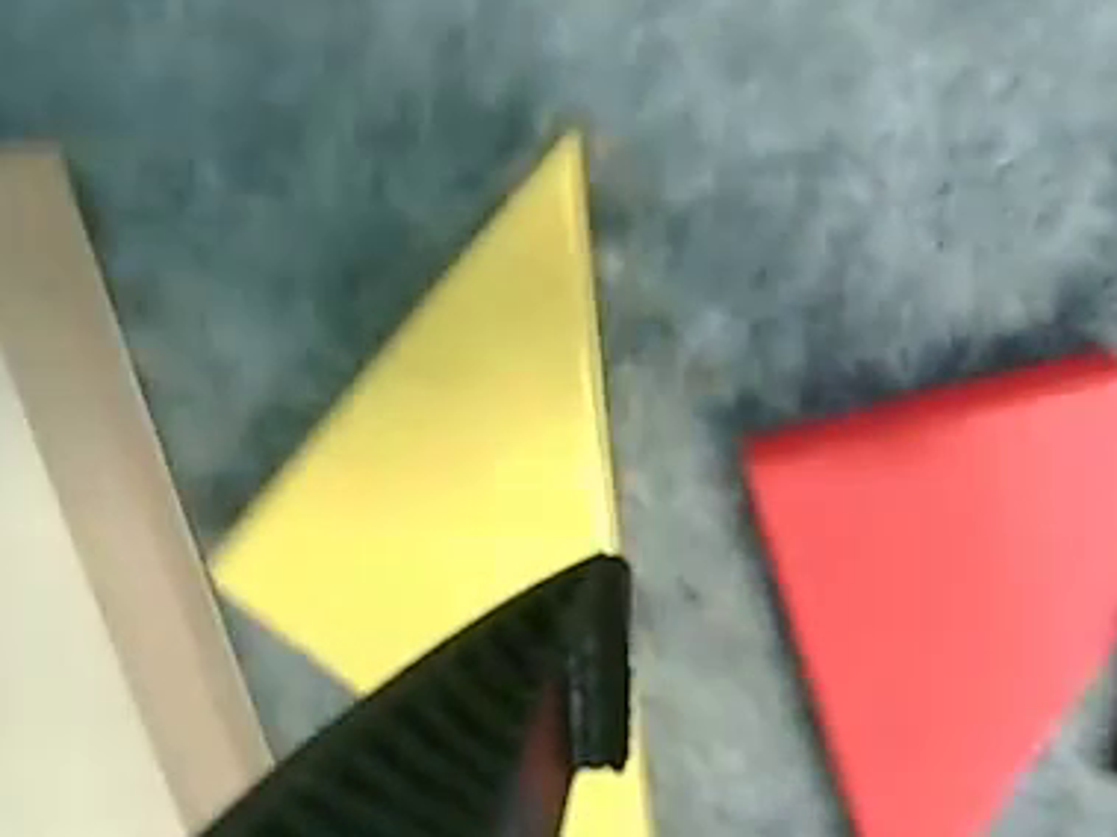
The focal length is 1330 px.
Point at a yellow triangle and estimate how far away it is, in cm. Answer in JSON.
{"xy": [452, 481], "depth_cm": 15.3}
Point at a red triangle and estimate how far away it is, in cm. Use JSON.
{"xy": [968, 537], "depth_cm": 15.6}
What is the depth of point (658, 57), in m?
0.147
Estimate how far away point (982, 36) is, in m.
0.145
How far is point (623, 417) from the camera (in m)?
0.160
